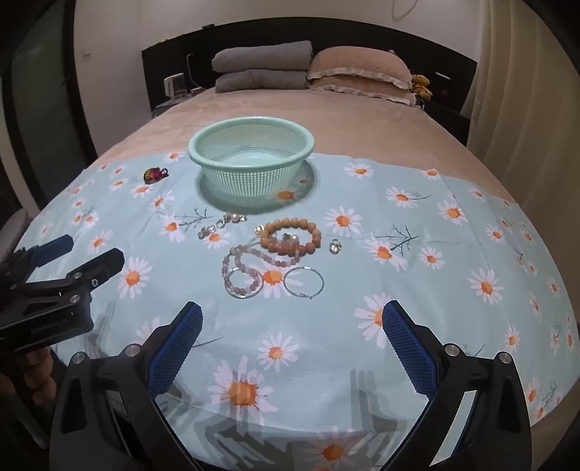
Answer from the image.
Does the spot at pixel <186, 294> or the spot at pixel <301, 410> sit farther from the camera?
the spot at pixel <186, 294>
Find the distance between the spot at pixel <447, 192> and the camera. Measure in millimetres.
352 millimetres
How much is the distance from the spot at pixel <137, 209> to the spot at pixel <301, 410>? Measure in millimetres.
387 millimetres
